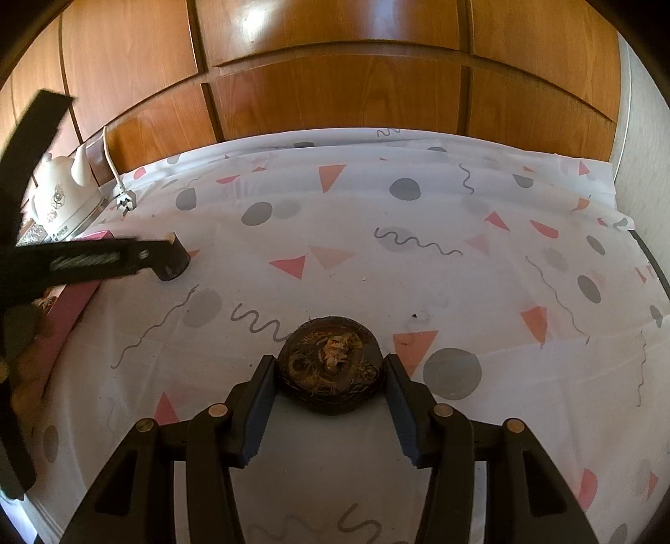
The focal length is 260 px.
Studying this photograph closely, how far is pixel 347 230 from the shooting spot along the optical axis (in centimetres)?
19.3

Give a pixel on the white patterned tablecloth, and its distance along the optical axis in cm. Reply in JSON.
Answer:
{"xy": [419, 268], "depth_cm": 16.2}

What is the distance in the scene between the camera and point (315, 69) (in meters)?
0.26

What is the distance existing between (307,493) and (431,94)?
433 millimetres

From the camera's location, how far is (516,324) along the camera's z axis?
0.12 m

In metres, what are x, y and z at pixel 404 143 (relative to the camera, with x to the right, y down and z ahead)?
(0.102, -0.200, 0.300)

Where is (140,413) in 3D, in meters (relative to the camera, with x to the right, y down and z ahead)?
(-0.106, 0.069, 0.103)

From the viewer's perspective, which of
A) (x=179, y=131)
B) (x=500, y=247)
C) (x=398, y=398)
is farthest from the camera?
(x=179, y=131)

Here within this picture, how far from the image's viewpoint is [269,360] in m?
0.11

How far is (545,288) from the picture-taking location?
0.14 metres

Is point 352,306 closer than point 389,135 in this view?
Yes

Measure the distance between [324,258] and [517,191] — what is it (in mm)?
210

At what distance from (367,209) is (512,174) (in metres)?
0.16

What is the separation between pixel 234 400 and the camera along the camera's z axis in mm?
85

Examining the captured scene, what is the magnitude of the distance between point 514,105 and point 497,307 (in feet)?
1.18

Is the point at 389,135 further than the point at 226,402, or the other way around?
the point at 389,135

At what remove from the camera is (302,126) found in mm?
327

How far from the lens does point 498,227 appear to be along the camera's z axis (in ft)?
0.60
